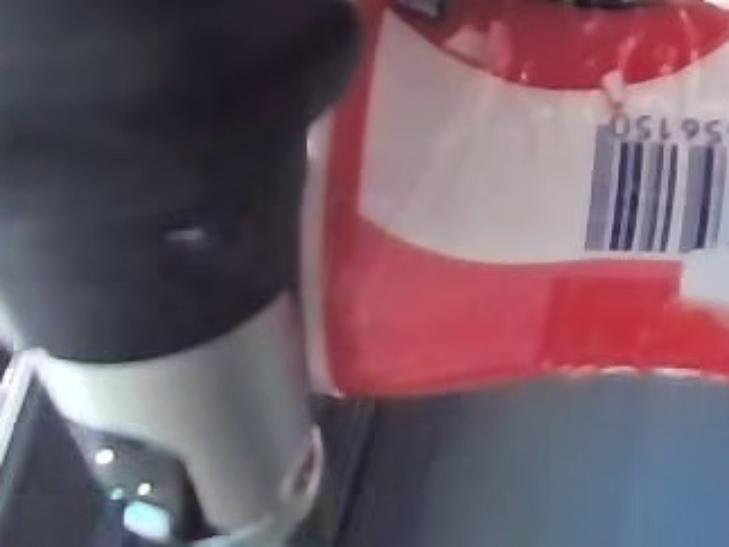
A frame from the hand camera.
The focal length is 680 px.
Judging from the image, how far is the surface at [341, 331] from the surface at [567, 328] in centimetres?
Approximately 2.9 centimeters

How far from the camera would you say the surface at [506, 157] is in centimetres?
Approximately 8.5 centimeters

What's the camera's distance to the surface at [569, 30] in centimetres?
Approximately 8.7 centimeters

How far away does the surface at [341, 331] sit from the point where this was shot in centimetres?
Approximately 8.8 centimeters

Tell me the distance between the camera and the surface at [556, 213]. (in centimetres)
Approximately 8.5 centimeters

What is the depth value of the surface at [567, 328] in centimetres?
Approximately 8.8 centimeters

